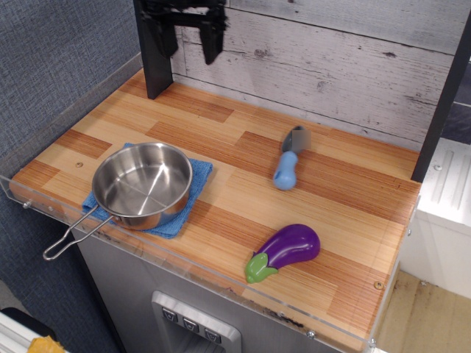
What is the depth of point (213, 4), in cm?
42.8
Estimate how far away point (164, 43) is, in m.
0.487
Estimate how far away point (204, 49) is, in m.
0.463
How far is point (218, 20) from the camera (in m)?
0.442
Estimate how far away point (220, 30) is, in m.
0.448
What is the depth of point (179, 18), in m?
0.459
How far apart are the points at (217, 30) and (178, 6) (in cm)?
4.4
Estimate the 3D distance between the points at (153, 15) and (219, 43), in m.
0.074
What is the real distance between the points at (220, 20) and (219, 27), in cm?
0.7
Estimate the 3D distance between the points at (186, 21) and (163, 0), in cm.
3.0
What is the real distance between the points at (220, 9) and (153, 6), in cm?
8.0
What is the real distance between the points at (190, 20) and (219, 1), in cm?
4.1
